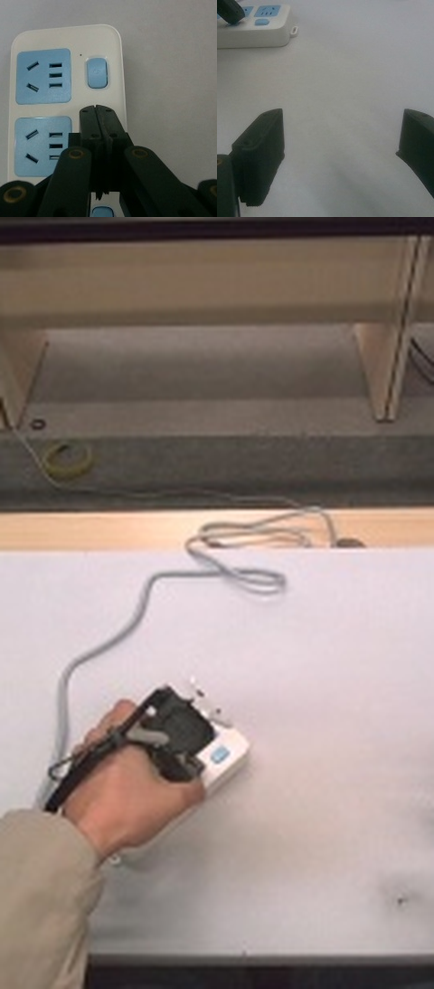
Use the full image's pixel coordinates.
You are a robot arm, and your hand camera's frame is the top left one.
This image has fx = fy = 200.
For a 3 cm opening, is the blue switch at <97, 71> narrow enough? Write 1 for yes and 0 for no. -> 1
Tell me how far it is between the blue switch at <97, 71> and the white power strip at <69, 90>. Measure in centimetres. -> 2.1
If you measured the blue switch at <97, 71> with a tape, what would you get along its longest side, in centimetres? -> 1.9
